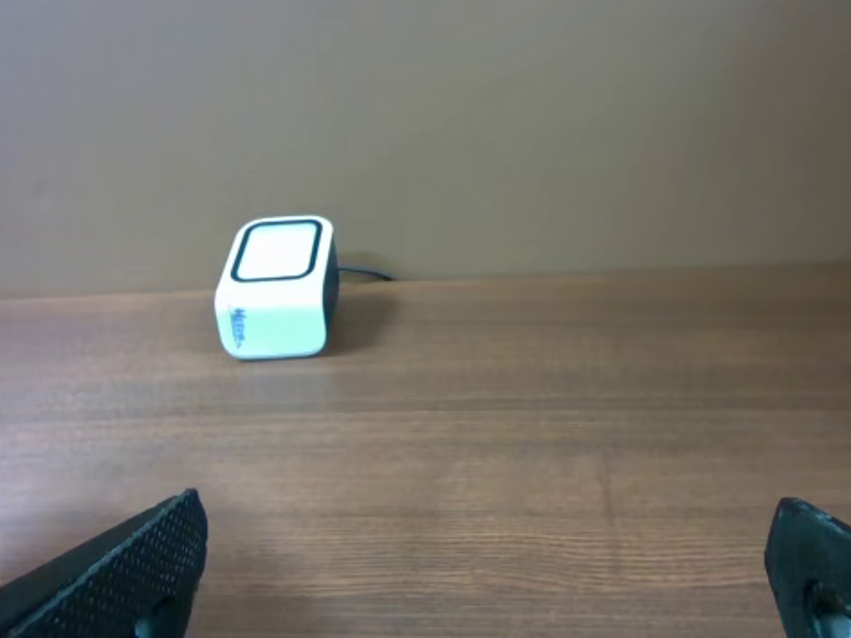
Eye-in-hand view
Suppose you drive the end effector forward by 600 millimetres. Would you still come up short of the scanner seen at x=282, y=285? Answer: Nope.
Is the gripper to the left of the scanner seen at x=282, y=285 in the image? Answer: Nope.
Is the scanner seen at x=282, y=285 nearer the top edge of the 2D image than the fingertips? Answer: Yep.
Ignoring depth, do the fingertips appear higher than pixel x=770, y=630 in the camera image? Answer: Yep.
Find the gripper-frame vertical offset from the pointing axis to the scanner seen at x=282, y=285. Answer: 109 millimetres down.
